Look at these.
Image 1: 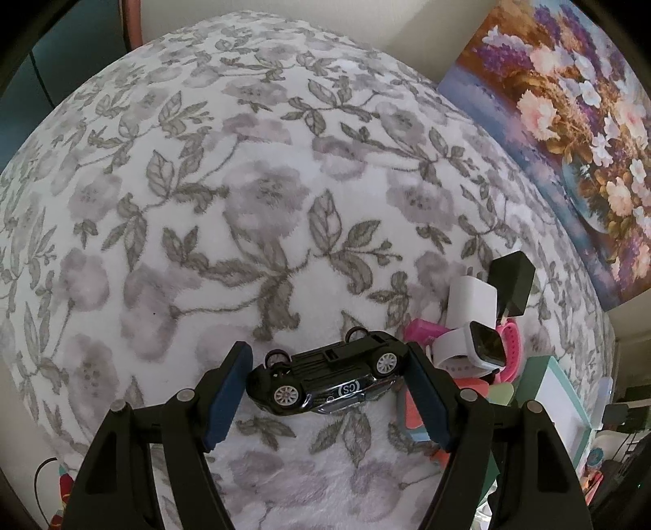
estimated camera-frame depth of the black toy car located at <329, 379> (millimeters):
97
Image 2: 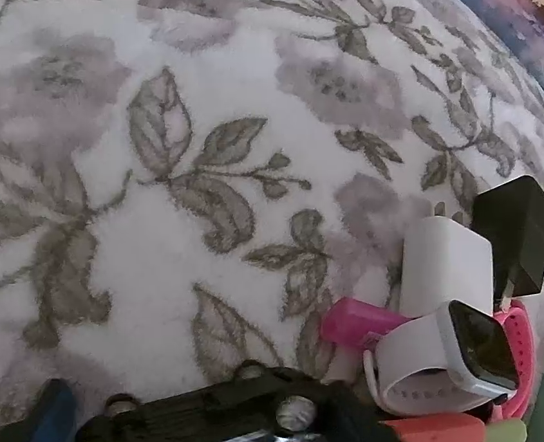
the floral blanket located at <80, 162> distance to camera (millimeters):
130
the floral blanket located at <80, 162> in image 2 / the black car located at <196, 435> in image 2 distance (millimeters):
101
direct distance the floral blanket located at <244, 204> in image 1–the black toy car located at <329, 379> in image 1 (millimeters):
136
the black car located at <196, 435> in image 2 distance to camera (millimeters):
90
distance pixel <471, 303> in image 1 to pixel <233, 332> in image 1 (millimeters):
167
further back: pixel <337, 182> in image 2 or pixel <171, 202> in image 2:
pixel <337, 182> in image 2
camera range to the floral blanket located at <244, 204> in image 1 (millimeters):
171
